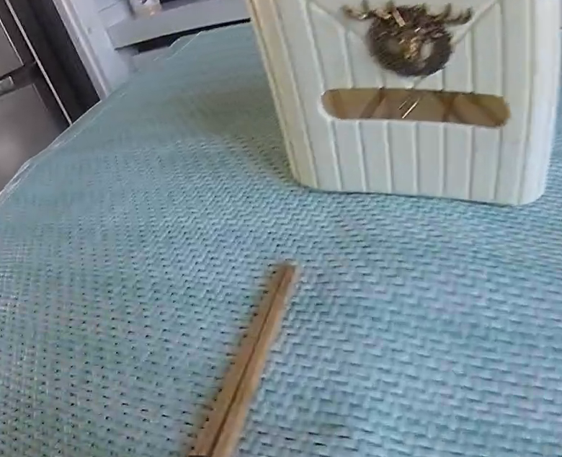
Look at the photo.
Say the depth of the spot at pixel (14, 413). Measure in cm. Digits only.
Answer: 18.2
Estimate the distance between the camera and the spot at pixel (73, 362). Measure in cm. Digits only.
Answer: 20.1
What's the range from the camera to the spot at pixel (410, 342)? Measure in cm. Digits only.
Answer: 17.4
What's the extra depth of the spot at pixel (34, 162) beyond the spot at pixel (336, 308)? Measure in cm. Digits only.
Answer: 24.5
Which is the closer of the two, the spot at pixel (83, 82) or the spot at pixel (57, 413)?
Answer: spot at pixel (57, 413)
